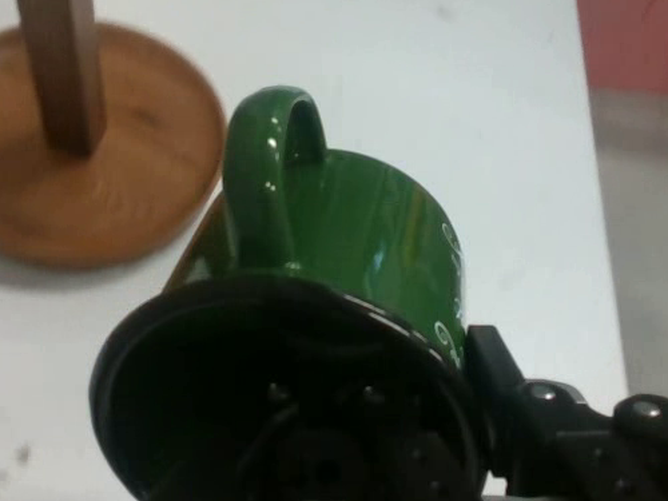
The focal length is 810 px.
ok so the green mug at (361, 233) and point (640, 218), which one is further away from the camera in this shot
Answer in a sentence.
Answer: In terms of distance to the camera, between the green mug at (361, 233) and point (640, 218) the larger belongs to point (640, 218).
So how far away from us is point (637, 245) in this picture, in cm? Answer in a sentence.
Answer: The distance from the camera to point (637, 245) is 137.7 cm.
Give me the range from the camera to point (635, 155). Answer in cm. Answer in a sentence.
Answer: Point (635, 155) sits 146.9 cm from the camera.
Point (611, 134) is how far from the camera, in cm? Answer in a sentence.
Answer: Point (611, 134) sits 148.3 cm from the camera.
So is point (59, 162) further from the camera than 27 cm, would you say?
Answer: yes
